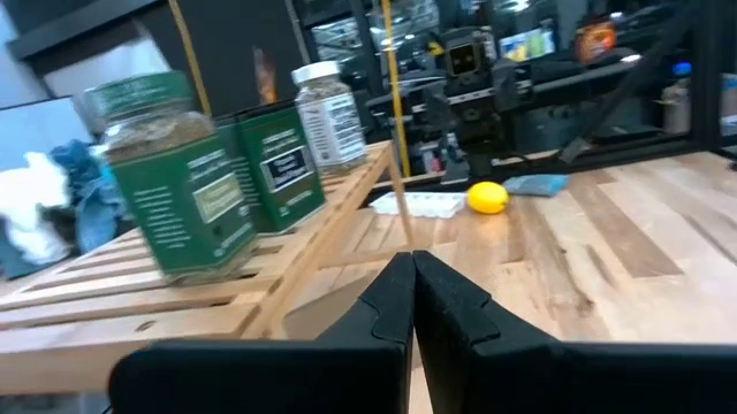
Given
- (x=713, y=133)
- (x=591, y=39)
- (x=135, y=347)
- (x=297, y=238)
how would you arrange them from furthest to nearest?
(x=591, y=39), (x=713, y=133), (x=297, y=238), (x=135, y=347)

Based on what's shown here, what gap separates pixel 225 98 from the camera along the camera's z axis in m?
2.876

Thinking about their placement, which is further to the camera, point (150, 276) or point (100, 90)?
point (150, 276)

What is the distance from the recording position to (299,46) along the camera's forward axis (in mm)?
2794

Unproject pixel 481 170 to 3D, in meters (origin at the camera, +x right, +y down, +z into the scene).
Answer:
(0.217, -0.084, 0.732)

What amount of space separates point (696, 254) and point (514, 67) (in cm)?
32.4

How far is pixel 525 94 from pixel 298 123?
41.4cm

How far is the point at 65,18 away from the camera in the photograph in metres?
2.675

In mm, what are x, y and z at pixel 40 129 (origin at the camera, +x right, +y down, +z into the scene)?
(-2351, -599, 2621)

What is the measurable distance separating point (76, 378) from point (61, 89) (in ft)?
11.788

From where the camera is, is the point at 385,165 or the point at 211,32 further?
the point at 211,32

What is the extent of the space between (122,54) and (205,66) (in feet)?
2.037

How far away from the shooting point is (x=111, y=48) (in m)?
2.760

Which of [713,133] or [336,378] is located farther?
[713,133]

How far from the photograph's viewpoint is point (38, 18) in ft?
8.754

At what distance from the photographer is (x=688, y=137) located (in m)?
0.639

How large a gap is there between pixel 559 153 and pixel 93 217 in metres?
1.287

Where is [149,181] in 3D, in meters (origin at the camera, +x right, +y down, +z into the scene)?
(-0.108, -0.016, 0.180)

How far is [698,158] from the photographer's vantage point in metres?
0.607

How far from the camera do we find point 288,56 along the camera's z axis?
2.805 metres

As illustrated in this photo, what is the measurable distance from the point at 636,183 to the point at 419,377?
0.493 meters

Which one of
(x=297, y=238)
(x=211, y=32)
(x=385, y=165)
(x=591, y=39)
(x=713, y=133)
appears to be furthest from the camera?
(x=211, y=32)

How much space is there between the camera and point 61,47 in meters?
2.738
